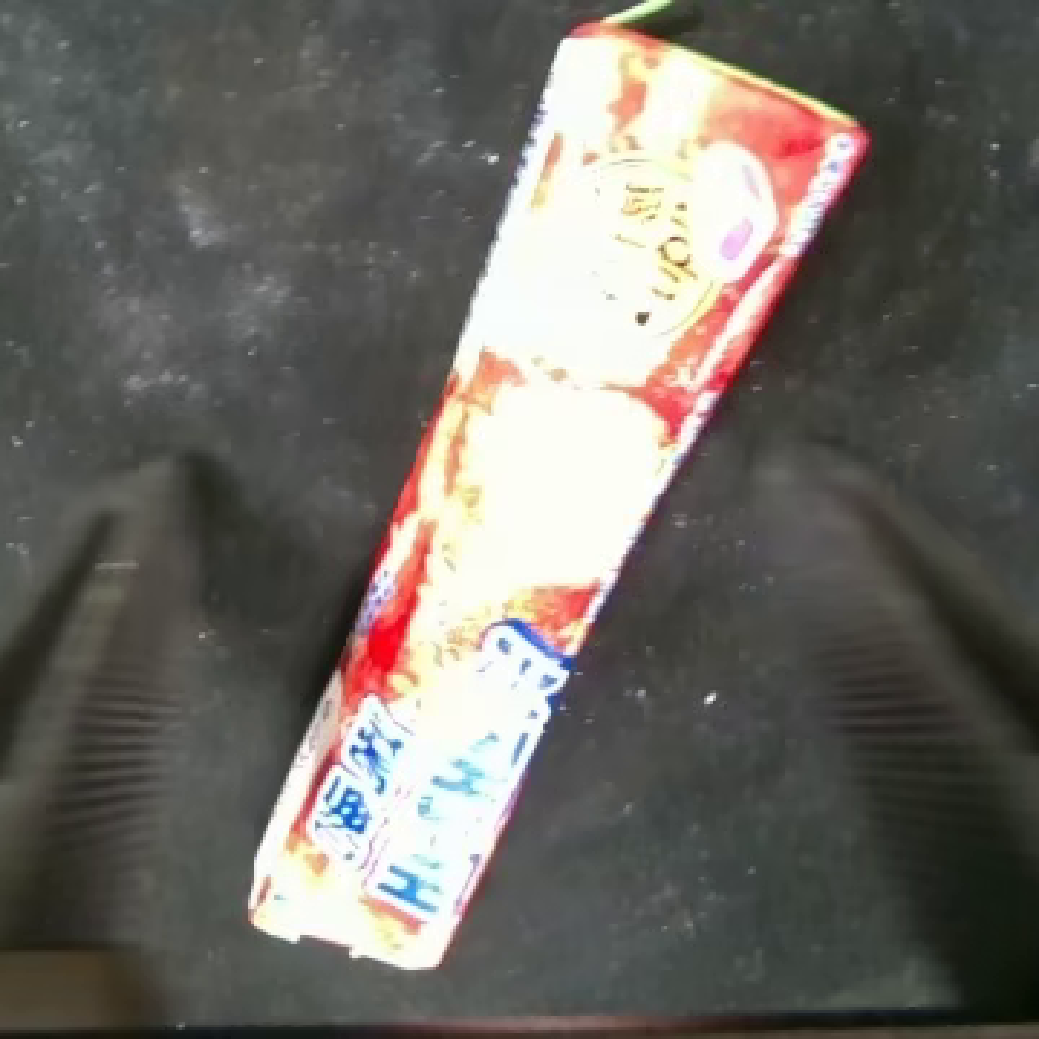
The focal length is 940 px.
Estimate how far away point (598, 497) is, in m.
0.102
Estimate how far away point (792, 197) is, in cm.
9.1
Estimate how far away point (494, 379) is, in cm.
10.1
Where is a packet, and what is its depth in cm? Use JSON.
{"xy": [546, 520], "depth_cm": 10.3}
